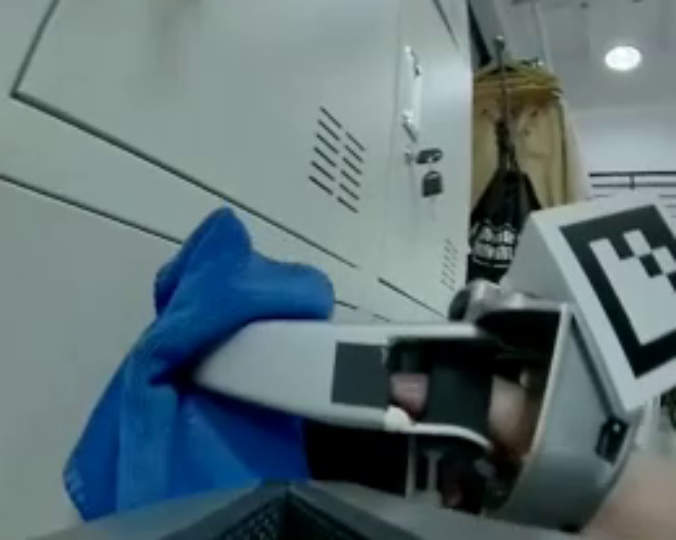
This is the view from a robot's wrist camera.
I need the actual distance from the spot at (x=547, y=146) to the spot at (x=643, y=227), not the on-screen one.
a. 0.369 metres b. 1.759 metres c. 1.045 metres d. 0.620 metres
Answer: b.
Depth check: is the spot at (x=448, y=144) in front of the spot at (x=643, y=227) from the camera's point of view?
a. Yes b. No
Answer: b.
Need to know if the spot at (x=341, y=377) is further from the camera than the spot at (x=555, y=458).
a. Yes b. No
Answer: a.
